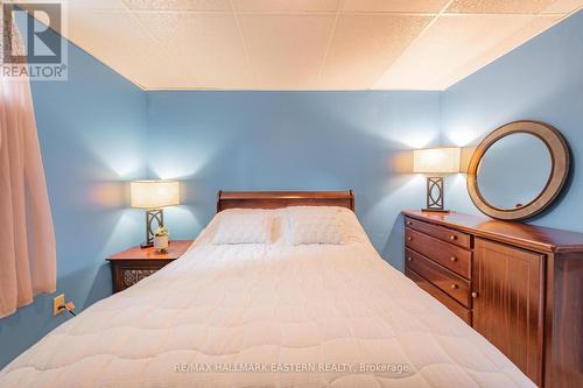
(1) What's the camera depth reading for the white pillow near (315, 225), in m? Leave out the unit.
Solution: 2.52
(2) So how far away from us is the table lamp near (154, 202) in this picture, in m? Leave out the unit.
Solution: 2.71
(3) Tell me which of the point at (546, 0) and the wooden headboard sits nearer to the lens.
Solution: point at (546, 0)
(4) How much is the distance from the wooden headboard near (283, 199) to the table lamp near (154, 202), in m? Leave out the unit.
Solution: 1.32
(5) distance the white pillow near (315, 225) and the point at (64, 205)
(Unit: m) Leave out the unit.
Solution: 2.05
